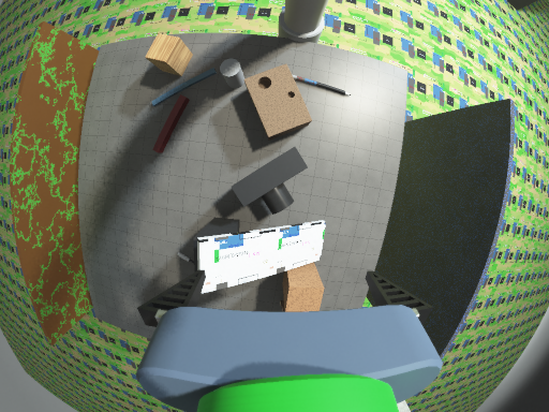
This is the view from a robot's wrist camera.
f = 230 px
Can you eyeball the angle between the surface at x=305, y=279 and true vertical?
0 deg
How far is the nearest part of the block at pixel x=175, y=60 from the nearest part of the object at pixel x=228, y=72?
3.6 inches
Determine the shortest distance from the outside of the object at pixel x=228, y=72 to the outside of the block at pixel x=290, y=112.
0.5 inches
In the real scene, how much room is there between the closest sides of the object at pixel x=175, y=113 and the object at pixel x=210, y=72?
0.6 inches
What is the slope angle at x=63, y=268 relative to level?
90 deg
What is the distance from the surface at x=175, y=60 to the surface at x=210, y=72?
2.9 inches
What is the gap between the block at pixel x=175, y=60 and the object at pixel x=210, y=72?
0.8 inches
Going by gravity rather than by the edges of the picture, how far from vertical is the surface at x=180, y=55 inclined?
0 deg
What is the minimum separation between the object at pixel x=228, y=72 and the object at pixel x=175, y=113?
3.1 inches
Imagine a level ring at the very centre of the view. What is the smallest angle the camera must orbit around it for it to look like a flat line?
79 deg
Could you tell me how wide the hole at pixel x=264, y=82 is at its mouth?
0.9 inches
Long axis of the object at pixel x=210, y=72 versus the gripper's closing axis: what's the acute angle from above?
24 deg
